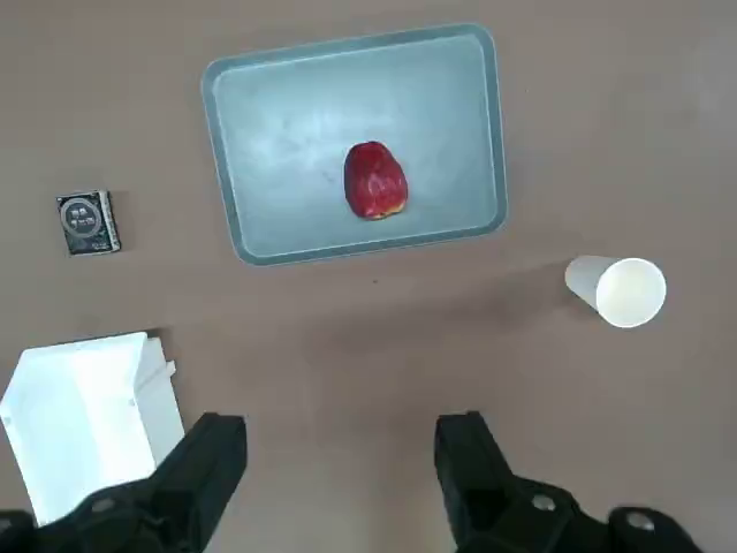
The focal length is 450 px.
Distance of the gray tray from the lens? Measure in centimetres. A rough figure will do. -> 54
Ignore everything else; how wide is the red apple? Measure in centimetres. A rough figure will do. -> 7
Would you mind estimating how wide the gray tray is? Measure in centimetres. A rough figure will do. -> 35
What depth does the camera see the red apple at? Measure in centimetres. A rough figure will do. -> 48
